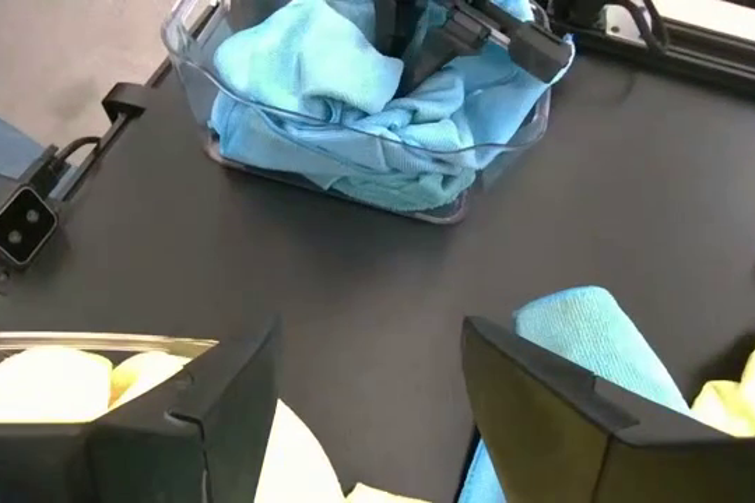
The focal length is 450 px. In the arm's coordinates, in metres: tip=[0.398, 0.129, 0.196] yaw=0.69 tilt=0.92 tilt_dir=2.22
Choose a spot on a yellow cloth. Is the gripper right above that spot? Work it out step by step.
Yellow cloth: at (737, 405)
Where the gripper would land: (332, 456)
Offset right in the picture: about 0.267 m
Offset up in the picture: about 0.030 m
Picture right, in the arm's axes = (cos(yaw), sin(yaw)) = (cos(0.69), sin(0.69)) = (0.771, 0.637)
Picture up, in the arm's axes = (-sin(yaw), cos(yaw)) = (-0.637, 0.771)
Move = offset right * picture right + offset up * picture up = 0.267 * (0.771, 0.637) + 0.030 * (-0.637, 0.771) = (0.187, 0.193) m
Target = tip + move = (0.398, 0.129) + (0.187, 0.193) = (0.585, 0.322) m
Length of the move = sqrt(0.187^2 + 0.193^2) = 0.269 m
Lined up (within 0.02 m)? 0.269 >= 0.02, so no
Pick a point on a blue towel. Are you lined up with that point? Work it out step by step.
Blue towel: at (379, 147)
Where the gripper would land: (332, 456)
Offset right in the picture: about 0.025 m
Offset up in the picture: about 0.167 m
Picture right, in the arm's axes = (cos(yaw), sin(yaw)) = (cos(0.69), sin(0.69)) = (0.771, 0.637)
Picture up, in the arm's axes = (-sin(yaw), cos(yaw)) = (-0.637, 0.771)
Move = offset right * picture right + offset up * picture up = 0.025 * (0.771, 0.637) + 0.167 * (-0.637, 0.771) = (-0.087, 0.145) m
Target = tip + move = (0.398, 0.129) + (-0.087, 0.145) = (0.311, 0.274) m
Length of the move = sqrt((-0.087)^2 + 0.145^2) = 0.169 m
Lined up (within 0.02 m)? 0.169 >= 0.02, so no
